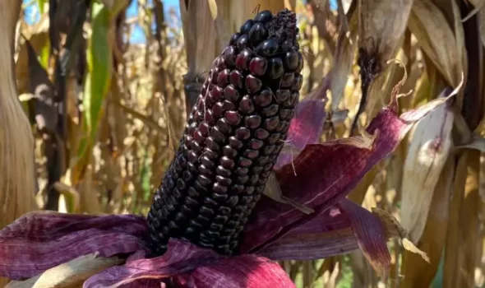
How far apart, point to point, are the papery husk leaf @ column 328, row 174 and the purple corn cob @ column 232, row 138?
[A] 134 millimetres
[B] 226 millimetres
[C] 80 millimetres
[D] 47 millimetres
[C] 80 millimetres
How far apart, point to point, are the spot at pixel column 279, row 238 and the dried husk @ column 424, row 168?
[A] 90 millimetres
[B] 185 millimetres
[B] 185 millimetres
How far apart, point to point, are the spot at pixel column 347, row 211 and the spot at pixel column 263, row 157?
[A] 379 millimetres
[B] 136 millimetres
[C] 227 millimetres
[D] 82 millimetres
[D] 82 millimetres
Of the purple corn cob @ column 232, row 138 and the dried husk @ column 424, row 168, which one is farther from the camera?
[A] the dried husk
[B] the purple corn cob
[A] the dried husk
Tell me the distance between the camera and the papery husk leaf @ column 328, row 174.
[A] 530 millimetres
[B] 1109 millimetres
[A] 530 millimetres
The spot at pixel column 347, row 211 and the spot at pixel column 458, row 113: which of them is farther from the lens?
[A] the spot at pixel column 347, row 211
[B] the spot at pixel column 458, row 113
[B] the spot at pixel column 458, row 113
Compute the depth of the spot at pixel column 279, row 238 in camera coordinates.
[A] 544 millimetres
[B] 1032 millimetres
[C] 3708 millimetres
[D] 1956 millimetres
[A] 544 millimetres
